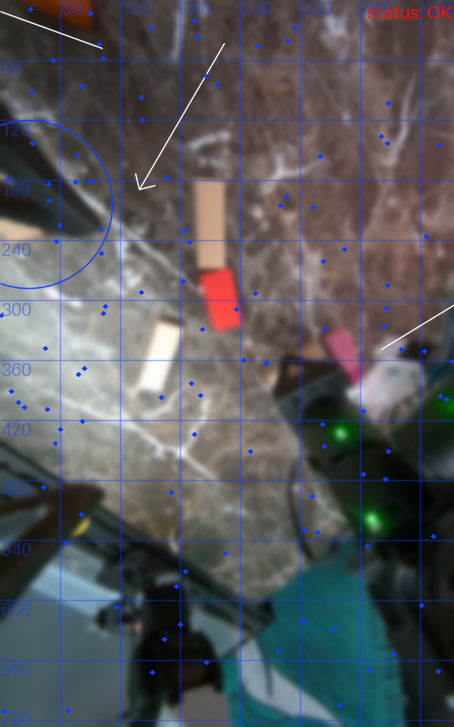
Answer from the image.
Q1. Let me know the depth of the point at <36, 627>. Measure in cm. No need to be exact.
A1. Estimated at 35 centimeters.

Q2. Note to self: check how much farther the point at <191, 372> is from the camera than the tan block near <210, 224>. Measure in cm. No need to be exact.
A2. Around 6 centimeters deeper.

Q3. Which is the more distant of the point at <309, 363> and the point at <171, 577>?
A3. The farther one is the point at <171, 577>.

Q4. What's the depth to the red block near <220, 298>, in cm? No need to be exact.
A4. About 26 centimeters.

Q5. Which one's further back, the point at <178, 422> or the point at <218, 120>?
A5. The point at <178, 422> is the farther one.

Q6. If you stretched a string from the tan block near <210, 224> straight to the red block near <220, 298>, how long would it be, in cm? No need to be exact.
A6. It comes to 7 centimeters.

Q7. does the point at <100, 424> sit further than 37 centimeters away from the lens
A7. no

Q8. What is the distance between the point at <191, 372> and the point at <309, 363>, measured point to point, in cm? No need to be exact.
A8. Just about 12 centimeters.

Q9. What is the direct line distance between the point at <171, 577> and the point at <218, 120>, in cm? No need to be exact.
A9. 57 centimeters or so.

